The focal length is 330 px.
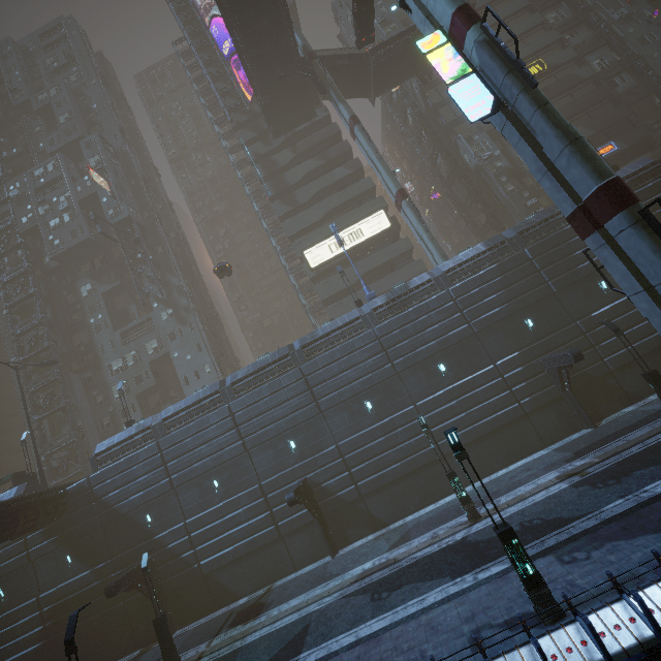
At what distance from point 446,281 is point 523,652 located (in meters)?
20.2

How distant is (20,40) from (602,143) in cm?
8992

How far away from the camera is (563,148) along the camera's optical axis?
11.4m

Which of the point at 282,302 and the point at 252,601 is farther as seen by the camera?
the point at 282,302

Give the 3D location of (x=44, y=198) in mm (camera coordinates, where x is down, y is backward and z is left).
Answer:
(-17979, -45125, 38991)

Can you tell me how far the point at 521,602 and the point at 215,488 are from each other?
1941cm

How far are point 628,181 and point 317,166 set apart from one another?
2996cm

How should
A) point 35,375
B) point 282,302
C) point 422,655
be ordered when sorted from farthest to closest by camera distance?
point 282,302 → point 35,375 → point 422,655

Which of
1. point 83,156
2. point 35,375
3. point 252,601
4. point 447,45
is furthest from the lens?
point 83,156

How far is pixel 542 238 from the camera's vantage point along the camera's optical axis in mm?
24188

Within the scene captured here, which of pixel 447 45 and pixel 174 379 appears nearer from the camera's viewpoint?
pixel 447 45

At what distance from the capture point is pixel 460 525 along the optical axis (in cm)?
1673

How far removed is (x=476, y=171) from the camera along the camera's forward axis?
37.7 metres

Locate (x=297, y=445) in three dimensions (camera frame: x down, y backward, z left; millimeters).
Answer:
(8079, -23188, 2283)

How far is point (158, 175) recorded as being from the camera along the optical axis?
5706 centimetres

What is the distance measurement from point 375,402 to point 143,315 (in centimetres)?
3771

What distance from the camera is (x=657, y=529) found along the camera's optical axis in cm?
1036

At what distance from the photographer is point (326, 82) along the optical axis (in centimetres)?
3203

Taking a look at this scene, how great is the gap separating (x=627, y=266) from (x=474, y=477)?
15278 millimetres

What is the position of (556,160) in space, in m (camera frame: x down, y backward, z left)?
(-6.11, -11.88, -8.11)

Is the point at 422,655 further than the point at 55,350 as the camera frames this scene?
No

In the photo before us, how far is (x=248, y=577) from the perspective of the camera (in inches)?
865

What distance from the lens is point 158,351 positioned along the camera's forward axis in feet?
137
